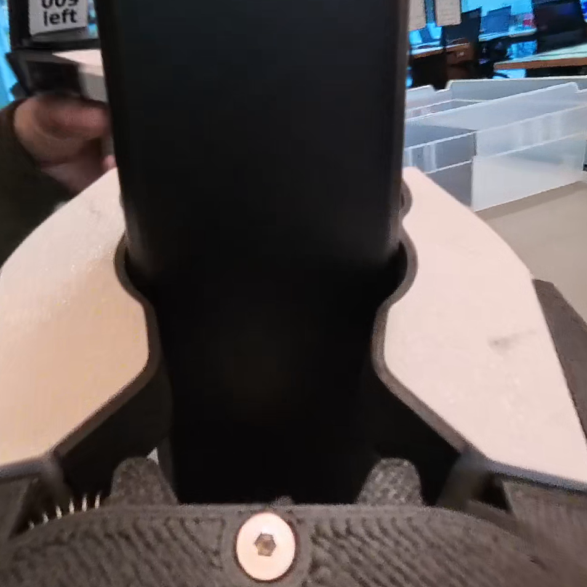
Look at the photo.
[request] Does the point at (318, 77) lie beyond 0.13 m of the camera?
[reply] no
